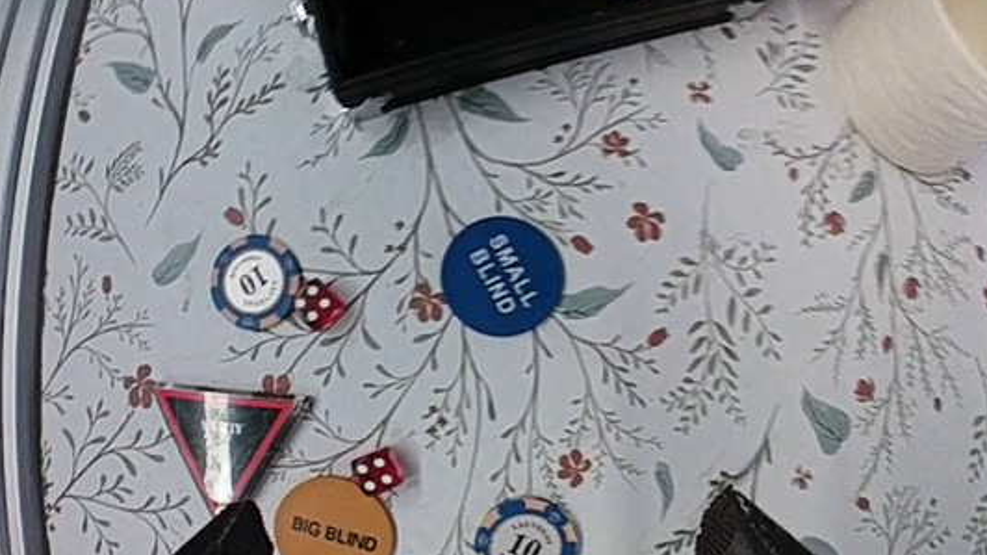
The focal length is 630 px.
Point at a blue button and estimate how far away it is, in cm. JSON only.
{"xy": [499, 270], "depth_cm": 25.0}
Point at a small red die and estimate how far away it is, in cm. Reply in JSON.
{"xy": [375, 470], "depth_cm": 21.9}
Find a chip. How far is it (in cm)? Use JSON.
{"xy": [529, 541], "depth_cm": 22.2}
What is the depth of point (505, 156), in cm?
26.6
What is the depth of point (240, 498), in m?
0.22
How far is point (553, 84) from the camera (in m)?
0.27
